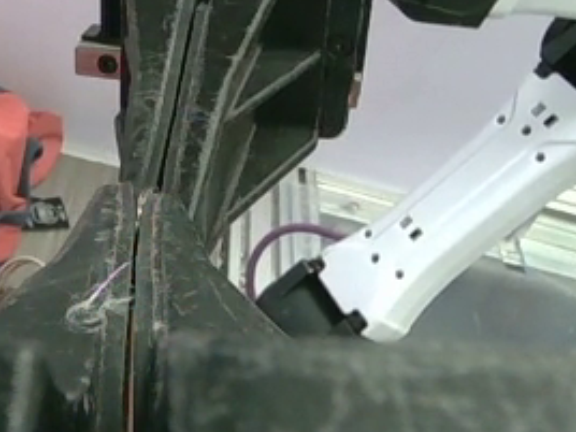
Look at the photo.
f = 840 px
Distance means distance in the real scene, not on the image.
Question: Distance from the spot at column 198, row 284 to the spot at column 50, row 160?
Answer: 69.4cm

Question: How far away does the spot at column 557, row 314 sit from the point where this was shot?
Answer: 87.9cm

Question: Is the spot at column 209, row 213 less than 7cm out from the lens? Yes or no?
Answer: no

Question: The spot at column 435, row 104 is less than 200cm from camera, true? Yes or no?
Answer: yes

Question: What's the range from the camera to the spot at column 145, row 228?
Answer: 12.0cm

